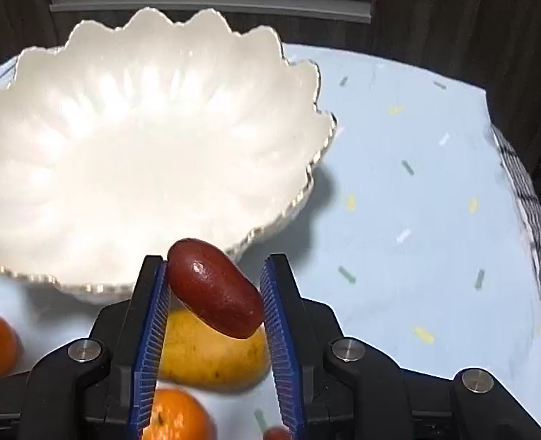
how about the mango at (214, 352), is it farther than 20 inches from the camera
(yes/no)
No.
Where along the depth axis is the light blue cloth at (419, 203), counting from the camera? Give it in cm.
About 32.2 centimeters from the camera.
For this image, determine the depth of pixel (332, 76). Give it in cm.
Maybe 41.2 centimeters.
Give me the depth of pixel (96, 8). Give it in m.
Its depth is about 0.665 meters.
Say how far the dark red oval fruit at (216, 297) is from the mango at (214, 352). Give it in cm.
Roughly 12.2 centimeters.
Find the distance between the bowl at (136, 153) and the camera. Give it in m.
It's roughly 0.345 meters from the lens.
